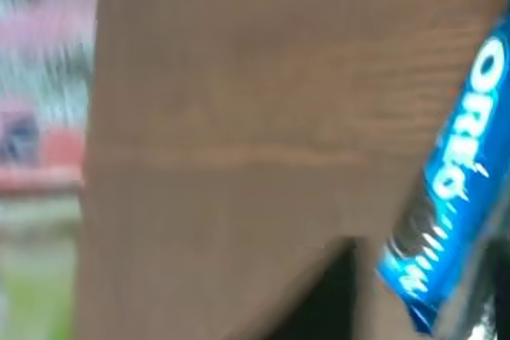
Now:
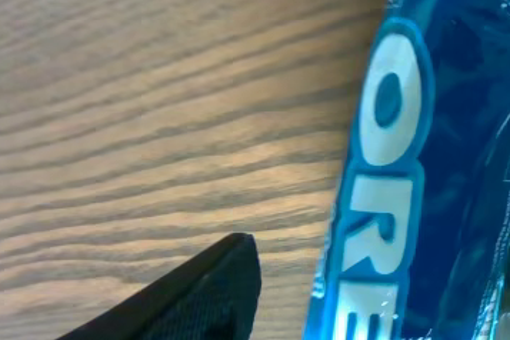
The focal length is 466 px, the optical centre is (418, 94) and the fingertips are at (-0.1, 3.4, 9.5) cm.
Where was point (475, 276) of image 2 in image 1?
[509, 144]
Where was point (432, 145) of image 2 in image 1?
[502, 89]
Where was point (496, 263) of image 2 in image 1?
out of view
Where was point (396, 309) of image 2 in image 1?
[473, 150]
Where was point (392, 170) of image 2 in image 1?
[483, 93]
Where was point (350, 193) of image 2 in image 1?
[463, 97]
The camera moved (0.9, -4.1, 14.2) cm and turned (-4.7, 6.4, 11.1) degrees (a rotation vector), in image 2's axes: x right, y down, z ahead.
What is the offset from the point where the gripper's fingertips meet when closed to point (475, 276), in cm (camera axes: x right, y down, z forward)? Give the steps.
Same point in image 1: (509, 144)
Lens distortion: small
With the camera's turn undone = (509, 144) rotated by (4.7, -6.4, -11.1) degrees = (460, 92)
Disparity in y = 92 - 276 = -184 px
Pixels from centre = 92 - 94 = -2 px
Depth = (focal length * move down - pixels from centre * move ahead) / disparity = (466 * (-4.1) - (-2) * 14.2) / (-184) = (-1910.6 - (-28.4)) / (-184) = -1882.2 / (-184) = 10.2 cm
Right of the camera = (x - centre x) * depth / focal length = (475 - 418) * 10.2 / 466 = 1.2 cm
Down from the camera = (y - centre y) * depth / focal length = (276 - 94) * 10.2 / 466 = 4.0 cm
Offset = (right, down, depth) - fingertips = (1.2, 4.0, 10.2) - (-0.1, 3.4, 9.5) = (1.3, 0.6, 0.7) cm
Between the fingers? yes
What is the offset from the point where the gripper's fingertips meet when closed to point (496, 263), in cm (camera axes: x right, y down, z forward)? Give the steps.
Same point in image 1: out of view, so can't triangulate
Estimated depth ≈ 10.6 cm
Right of the camera = (x - centre x) * depth / focal length = (496 - 418) * 10.6 / 466 = 1.8 cm
Down from the camera = (y - centre y) * depth / focal length = (263 - 94) * 10.6 / 466 = 3.8 cm
Offset = (right, down, depth) - fingertips = (1.8, 3.8, 10.6) - (-0.1, 3.4, 9.5) = (1.9, 0.4, 1.1) cm
Between the fingers? maybe
